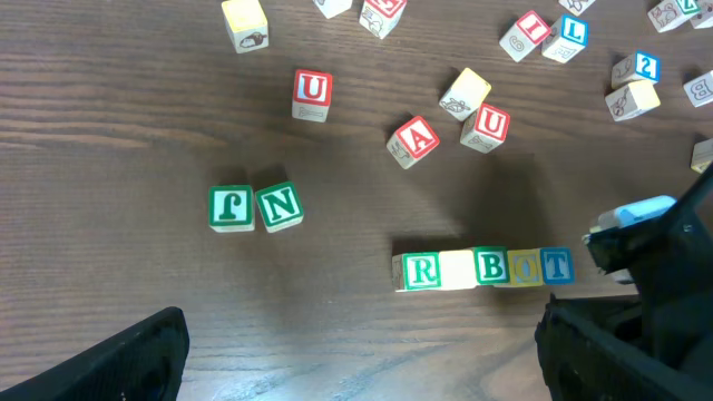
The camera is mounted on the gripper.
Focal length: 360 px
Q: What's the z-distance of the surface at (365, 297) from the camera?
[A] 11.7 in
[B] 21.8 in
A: A
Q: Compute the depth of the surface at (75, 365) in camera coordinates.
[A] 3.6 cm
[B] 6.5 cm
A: B
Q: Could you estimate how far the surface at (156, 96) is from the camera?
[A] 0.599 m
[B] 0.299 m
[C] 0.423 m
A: B
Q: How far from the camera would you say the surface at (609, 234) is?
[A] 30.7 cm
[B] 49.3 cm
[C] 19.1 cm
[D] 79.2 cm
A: C
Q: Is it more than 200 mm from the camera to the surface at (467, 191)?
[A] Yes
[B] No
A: A
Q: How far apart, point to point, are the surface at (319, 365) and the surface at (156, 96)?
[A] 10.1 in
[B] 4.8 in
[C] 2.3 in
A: A
